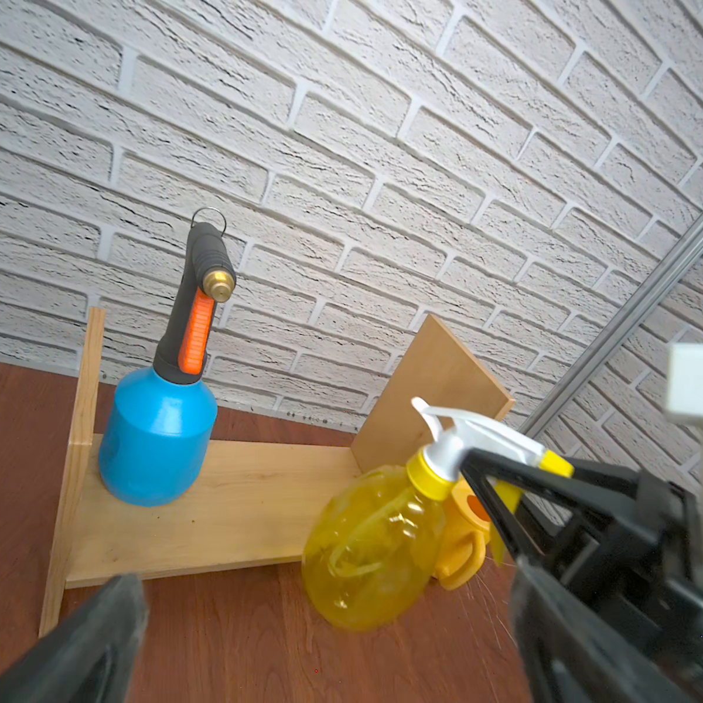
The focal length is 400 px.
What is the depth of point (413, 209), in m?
0.576
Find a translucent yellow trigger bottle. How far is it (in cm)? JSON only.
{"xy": [375, 535], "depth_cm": 24.3}
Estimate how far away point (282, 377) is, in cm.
69.3
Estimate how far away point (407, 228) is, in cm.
59.0
